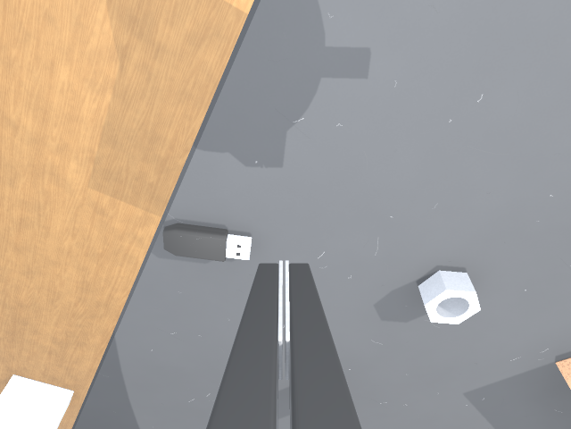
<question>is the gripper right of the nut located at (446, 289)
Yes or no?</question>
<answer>No.</answer>
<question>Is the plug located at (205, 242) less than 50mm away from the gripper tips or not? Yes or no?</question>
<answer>No.</answer>
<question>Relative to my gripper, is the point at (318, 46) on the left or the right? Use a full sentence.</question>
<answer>For alignment with the point at (318, 46), the direction of travel is right.</answer>
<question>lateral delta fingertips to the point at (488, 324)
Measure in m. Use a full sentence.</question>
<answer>Seen from the wrist camera, the point at (488, 324) is offset from the fingertips by 0.120m right.</answer>
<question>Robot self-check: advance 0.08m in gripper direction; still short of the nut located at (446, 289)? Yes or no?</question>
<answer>No.</answer>
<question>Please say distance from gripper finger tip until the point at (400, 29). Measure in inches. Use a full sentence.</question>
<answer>Distance from the claw tips to the point at (400, 29) is estimated at 3.8in.</answer>
